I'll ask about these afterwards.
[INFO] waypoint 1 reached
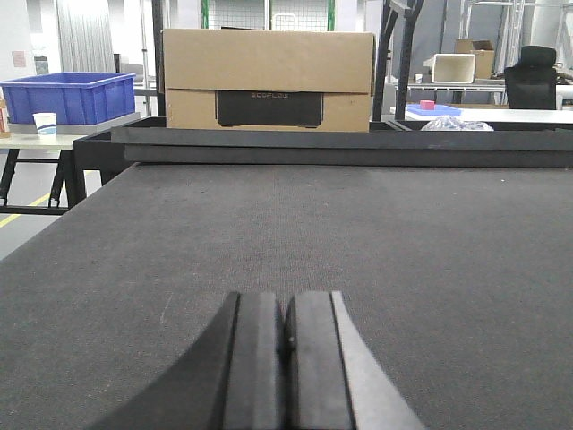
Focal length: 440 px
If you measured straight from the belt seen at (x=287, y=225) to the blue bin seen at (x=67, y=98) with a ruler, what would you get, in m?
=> 1.163 meters
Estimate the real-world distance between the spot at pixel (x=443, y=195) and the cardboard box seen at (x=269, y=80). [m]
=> 0.429 meters
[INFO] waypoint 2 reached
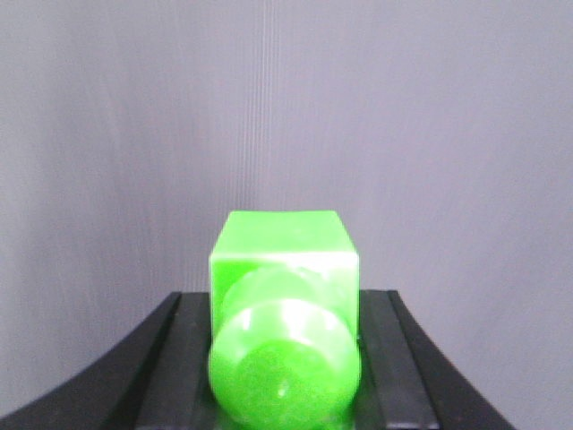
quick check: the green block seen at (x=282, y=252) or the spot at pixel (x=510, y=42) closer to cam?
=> the green block seen at (x=282, y=252)
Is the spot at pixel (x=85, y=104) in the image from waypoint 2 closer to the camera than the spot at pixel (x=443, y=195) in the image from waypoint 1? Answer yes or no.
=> yes
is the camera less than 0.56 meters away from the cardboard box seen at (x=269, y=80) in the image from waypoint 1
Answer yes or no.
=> no
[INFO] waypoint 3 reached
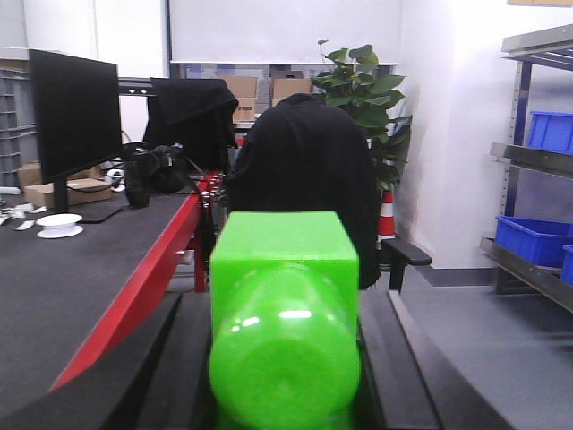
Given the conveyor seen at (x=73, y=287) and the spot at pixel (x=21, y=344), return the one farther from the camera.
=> the conveyor seen at (x=73, y=287)
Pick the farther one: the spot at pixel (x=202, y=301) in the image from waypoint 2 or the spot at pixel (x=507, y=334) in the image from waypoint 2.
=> the spot at pixel (x=507, y=334) in the image from waypoint 2
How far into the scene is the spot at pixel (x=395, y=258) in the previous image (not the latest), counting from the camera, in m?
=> 0.245 meters
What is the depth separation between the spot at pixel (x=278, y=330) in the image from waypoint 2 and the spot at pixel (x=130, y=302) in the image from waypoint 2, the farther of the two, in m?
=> 0.157 meters
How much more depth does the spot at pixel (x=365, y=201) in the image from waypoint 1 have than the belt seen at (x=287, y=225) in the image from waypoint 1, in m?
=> 0.113 meters
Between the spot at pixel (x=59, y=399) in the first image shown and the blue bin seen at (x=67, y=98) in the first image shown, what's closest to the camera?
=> the spot at pixel (x=59, y=399) in the first image shown
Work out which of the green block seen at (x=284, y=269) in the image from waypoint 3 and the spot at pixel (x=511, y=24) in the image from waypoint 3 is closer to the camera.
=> the green block seen at (x=284, y=269) in the image from waypoint 3
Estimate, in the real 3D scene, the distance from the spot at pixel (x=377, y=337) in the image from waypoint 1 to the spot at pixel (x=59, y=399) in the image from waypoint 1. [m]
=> 0.251 meters
